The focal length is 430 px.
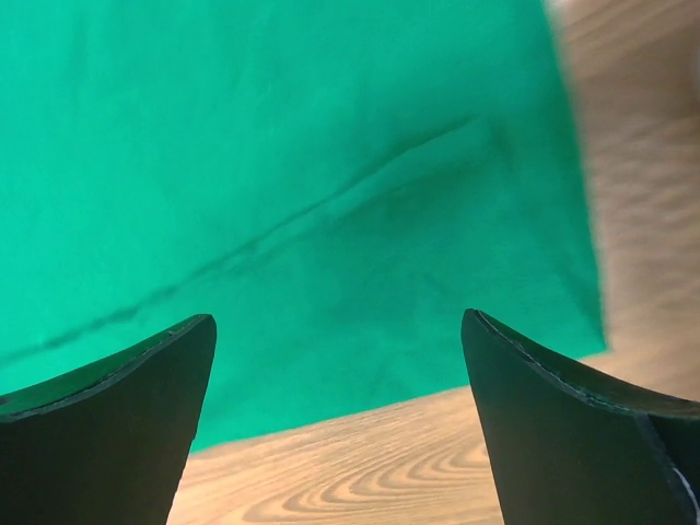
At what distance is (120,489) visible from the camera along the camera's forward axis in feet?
0.29

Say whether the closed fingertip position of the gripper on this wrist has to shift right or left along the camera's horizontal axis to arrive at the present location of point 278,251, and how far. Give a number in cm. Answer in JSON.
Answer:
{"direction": "left", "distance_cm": 3.1}

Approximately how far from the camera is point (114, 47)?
193 mm

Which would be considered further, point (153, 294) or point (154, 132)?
point (153, 294)

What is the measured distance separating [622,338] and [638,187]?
0.07 metres

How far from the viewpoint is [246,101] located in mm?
191

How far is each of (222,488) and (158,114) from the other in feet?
0.76

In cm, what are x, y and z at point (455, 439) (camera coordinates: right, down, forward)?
(5.7, 9.5, 23.6)

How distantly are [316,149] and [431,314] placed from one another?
0.10 metres

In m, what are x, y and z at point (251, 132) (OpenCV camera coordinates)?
(-0.046, -0.060, 0.196)

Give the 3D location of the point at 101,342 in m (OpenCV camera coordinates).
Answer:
(-0.150, 0.046, 0.256)

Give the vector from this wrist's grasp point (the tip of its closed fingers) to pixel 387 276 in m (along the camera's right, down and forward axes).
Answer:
(0.022, -0.014, 0.059)

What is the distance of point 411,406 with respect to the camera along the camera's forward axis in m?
0.23

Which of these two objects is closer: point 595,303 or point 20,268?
point 595,303

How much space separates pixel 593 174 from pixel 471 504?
19.4cm

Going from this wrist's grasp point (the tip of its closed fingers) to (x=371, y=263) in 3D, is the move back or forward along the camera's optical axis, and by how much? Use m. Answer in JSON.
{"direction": "forward", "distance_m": 0.058}

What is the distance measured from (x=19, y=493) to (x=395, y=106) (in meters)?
0.17

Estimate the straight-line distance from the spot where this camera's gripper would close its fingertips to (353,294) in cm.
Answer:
6.6

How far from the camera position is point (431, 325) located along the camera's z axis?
21.3 cm

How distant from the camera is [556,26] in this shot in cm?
16.1

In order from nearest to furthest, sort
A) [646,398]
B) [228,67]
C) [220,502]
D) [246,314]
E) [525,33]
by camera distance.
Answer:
[646,398] → [525,33] → [228,67] → [246,314] → [220,502]

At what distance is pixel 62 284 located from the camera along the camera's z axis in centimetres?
24.6

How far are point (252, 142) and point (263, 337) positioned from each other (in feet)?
0.33

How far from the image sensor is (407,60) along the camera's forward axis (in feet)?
0.57

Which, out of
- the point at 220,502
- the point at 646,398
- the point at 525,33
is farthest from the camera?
the point at 220,502

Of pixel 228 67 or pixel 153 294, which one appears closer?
pixel 228 67

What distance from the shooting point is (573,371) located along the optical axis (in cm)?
8.9
